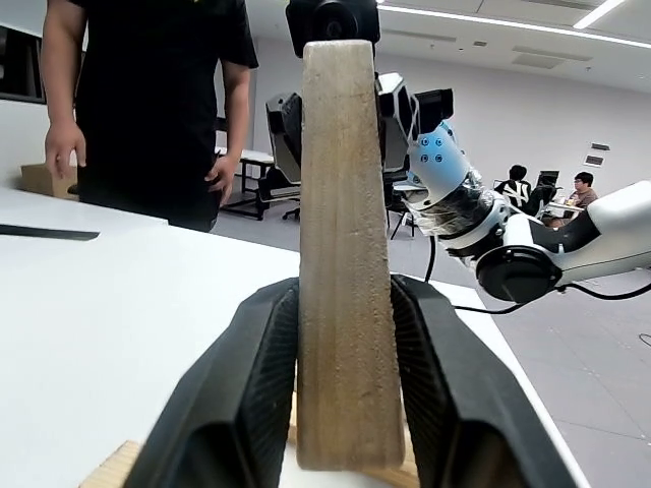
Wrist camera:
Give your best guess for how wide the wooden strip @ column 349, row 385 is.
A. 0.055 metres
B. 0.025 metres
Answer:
B
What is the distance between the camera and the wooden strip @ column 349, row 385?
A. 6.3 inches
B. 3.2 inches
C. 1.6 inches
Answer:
B
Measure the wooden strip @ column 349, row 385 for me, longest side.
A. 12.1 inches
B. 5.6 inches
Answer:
B
